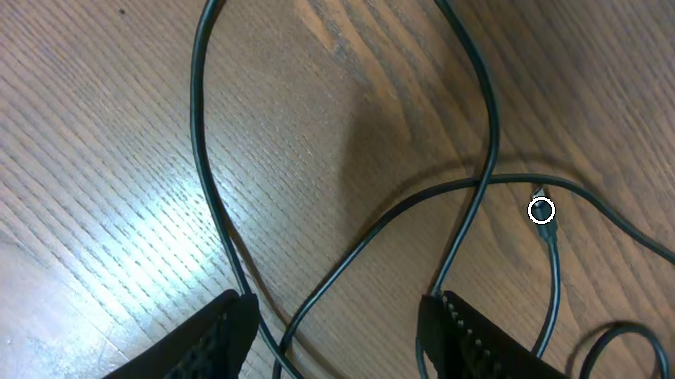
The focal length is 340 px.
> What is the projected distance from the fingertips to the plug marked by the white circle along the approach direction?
9.5 centimetres
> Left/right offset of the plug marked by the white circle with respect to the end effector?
right: 11.3 centimetres
